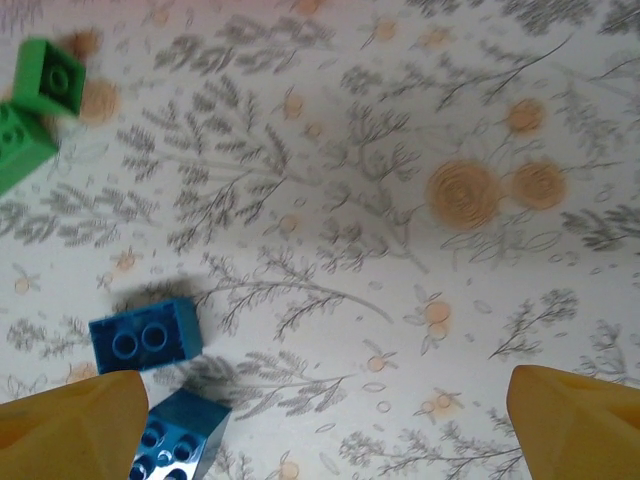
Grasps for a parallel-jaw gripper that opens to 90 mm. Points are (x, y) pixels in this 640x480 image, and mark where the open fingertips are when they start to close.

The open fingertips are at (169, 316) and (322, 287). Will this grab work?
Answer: No

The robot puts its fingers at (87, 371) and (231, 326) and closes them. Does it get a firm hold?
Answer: Yes

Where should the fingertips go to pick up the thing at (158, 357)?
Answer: [[155, 292], [173, 373]]

